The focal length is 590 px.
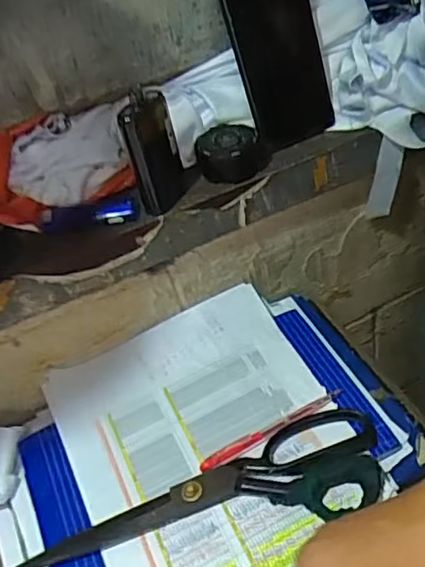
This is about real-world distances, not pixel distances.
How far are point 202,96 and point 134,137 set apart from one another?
0.110 meters

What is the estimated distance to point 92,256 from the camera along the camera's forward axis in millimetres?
497

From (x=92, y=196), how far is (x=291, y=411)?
0.255 meters

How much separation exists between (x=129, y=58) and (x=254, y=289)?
24.1 centimetres

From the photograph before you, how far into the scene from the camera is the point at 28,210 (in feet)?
1.677

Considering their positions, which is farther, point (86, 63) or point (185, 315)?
point (185, 315)

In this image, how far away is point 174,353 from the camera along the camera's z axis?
569mm

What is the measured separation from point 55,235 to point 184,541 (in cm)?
26.5

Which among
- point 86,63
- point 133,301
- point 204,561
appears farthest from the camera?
point 133,301

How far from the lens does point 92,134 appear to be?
1.707 ft

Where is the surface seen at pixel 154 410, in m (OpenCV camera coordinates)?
(-0.051, 0.114, 0.538)

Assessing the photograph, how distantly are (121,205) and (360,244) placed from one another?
0.918 feet

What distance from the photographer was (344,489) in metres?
0.452

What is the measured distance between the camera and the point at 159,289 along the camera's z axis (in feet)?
1.838

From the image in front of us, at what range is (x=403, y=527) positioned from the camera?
288 mm

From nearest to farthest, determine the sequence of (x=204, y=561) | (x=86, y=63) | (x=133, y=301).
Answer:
(x=204, y=561)
(x=86, y=63)
(x=133, y=301)

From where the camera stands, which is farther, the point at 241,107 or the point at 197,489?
the point at 241,107

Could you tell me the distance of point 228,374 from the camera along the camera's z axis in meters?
0.551

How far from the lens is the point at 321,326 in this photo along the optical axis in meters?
0.604

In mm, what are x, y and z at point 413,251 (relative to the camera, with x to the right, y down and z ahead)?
(244, -38, 695)

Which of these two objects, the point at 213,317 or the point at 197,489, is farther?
the point at 213,317

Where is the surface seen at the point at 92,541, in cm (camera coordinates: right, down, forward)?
(-8.9, 19.5, 45.6)

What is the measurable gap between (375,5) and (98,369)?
1.333ft
